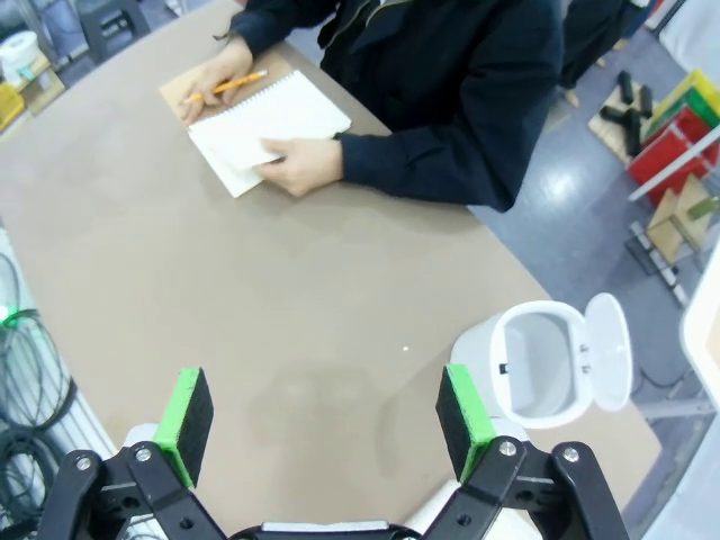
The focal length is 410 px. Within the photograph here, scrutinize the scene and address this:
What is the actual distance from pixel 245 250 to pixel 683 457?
2.121 metres

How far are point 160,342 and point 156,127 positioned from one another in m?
0.345

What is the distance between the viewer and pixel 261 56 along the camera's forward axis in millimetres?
628

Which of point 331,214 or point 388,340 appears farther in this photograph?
point 331,214

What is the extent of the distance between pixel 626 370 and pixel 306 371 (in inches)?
14.17

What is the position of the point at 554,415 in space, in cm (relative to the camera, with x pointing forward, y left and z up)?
(38.6, -20.5, -14.4)

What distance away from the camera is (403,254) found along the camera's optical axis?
1.812 ft

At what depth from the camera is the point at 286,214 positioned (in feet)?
1.812

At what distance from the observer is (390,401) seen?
49.7cm

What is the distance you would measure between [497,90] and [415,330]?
13.09 inches

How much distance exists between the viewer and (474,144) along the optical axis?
1.712ft

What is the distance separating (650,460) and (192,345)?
719 millimetres

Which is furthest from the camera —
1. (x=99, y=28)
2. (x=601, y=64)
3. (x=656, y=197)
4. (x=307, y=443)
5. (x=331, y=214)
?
(x=601, y=64)

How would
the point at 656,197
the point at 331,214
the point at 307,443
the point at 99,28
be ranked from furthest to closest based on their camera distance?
1. the point at 656,197
2. the point at 99,28
3. the point at 331,214
4. the point at 307,443

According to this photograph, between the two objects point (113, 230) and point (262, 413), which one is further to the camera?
point (113, 230)

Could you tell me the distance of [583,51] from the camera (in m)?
1.464

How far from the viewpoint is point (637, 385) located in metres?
1.474

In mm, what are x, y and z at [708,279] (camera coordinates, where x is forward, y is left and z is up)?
(622, -713, 1)

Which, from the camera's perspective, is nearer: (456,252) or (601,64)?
(456,252)

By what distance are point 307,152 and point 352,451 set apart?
38.6 centimetres

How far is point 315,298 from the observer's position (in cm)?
52.4

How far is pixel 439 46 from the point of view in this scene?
49.7 cm

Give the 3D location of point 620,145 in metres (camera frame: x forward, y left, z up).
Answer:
(1.813, -1.399, 0.723)
